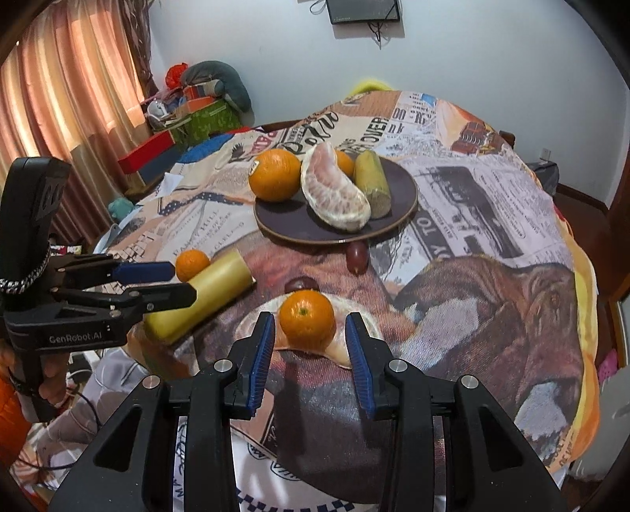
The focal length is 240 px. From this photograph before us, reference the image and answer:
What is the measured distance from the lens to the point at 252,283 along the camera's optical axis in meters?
0.208

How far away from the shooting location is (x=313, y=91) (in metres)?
1.311

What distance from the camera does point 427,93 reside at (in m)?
1.061

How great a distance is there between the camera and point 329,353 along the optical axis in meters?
0.147

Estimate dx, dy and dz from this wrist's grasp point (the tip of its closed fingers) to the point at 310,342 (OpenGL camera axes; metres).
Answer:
(0.001, -0.013, -0.015)

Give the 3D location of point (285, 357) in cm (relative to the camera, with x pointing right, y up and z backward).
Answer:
(-1.5, -6.5, -15.6)

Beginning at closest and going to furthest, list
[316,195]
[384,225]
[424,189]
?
[384,225]
[316,195]
[424,189]

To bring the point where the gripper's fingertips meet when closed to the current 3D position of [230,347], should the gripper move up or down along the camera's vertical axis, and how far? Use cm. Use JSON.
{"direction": "down", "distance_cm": 2.8}

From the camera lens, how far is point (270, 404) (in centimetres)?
13.6

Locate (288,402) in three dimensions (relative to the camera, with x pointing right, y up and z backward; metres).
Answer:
(-0.012, -0.089, -0.135)

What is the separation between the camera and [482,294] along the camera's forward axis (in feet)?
0.531

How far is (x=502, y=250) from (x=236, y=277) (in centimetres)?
26.3

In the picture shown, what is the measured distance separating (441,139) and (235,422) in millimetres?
565

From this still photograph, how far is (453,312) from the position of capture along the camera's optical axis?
0.516ft

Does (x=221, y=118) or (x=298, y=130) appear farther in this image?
(x=221, y=118)

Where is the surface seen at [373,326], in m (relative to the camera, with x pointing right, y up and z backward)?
(0.042, -0.041, -0.148)

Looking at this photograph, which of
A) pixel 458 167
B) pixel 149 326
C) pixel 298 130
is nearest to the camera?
pixel 149 326

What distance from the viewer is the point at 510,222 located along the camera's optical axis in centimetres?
22.2

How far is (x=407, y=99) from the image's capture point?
0.533m

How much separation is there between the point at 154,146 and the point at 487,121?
1861mm

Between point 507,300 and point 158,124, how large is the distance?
6.677 ft

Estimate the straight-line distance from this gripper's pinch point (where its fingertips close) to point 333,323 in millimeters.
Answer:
23

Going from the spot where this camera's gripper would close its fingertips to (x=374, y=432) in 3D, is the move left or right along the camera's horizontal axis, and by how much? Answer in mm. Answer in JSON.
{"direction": "right", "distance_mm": 37}

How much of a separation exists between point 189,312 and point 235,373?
12.4 cm

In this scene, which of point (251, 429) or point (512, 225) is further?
point (512, 225)

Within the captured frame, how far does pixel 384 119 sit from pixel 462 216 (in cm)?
39.8

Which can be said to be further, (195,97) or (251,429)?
(195,97)
